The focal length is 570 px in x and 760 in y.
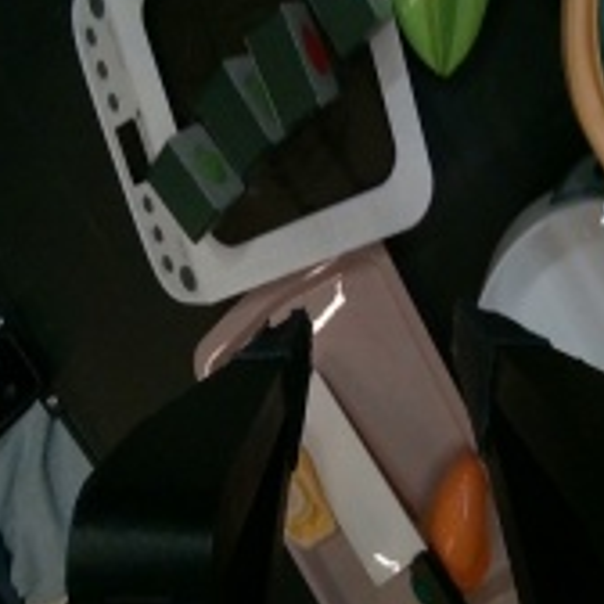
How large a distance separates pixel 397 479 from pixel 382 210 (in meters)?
0.140

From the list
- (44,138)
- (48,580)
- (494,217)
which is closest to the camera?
(494,217)

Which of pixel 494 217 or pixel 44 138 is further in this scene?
pixel 44 138

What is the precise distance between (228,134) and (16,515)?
553mm

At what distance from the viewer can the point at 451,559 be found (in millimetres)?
339

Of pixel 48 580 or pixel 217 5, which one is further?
pixel 48 580

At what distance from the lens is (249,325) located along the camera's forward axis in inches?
14.10

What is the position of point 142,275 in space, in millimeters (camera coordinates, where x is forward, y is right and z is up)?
(381, -106, 14)

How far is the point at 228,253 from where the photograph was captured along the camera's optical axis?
344mm

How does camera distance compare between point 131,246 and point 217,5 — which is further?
point 131,246

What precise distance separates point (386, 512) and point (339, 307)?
0.335 ft

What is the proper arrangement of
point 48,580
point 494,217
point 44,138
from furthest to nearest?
point 48,580 > point 44,138 > point 494,217

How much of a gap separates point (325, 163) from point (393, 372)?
4.14 inches

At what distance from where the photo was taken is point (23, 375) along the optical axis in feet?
1.400

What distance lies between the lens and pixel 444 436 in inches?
13.72

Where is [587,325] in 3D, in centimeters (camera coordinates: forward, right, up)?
(27.4, 14.3, -0.9)

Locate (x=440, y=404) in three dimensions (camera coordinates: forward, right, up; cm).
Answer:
(34.3, 8.5, -4.7)

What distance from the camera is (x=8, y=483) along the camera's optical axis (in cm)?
67.7

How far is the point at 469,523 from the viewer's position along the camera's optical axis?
1.093ft

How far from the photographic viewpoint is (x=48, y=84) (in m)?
0.360

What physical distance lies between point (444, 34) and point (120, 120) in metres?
0.194

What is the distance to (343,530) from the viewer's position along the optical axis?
0.377m

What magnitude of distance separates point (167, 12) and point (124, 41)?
29 mm
